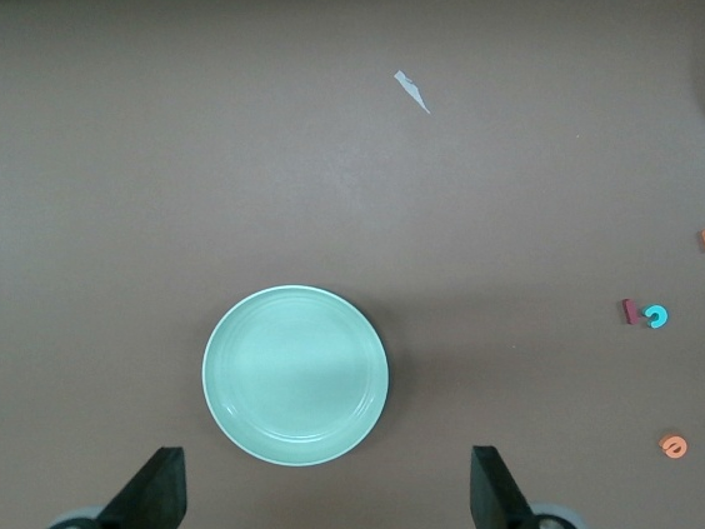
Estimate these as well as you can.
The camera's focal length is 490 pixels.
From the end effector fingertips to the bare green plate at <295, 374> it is 14.8in.
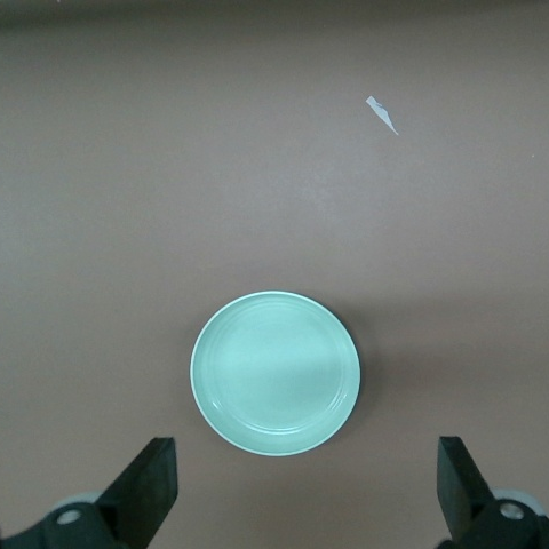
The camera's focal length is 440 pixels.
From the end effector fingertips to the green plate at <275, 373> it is 14.9in.
